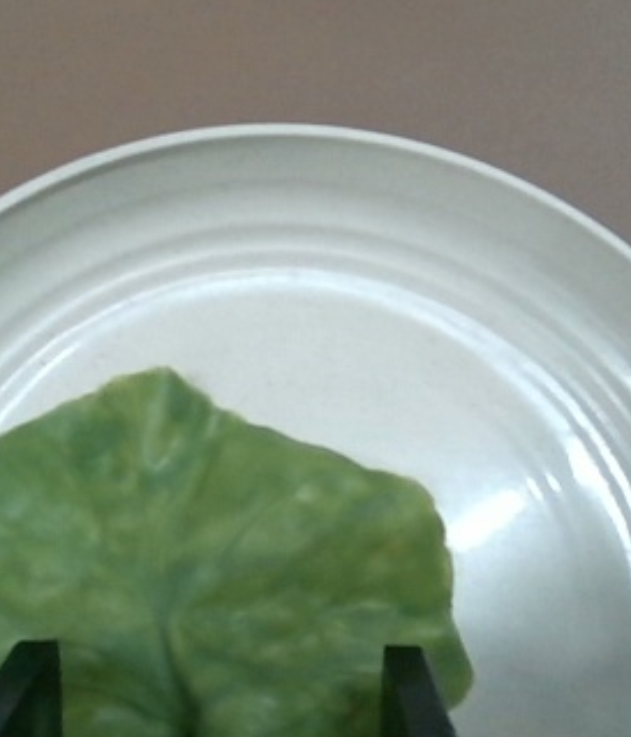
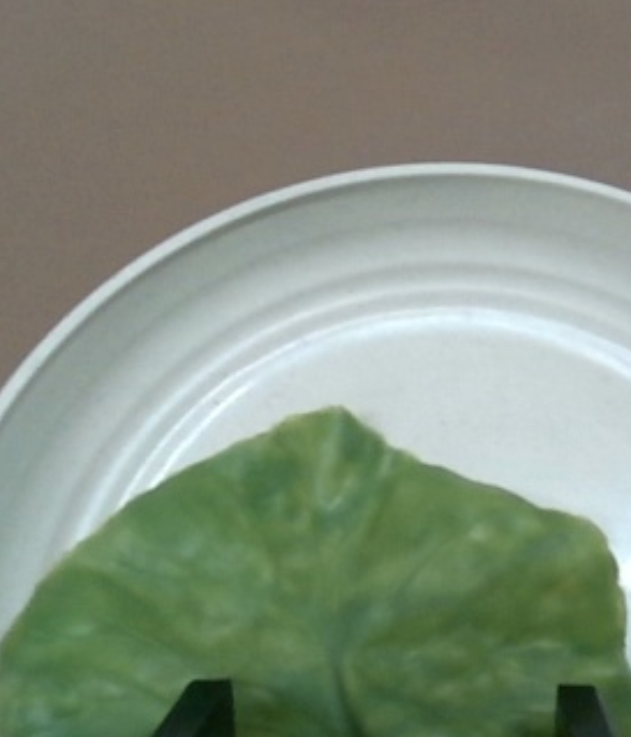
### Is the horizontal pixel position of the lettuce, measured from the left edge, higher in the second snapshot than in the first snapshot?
Yes.

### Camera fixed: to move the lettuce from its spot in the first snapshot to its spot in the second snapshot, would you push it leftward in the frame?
No.

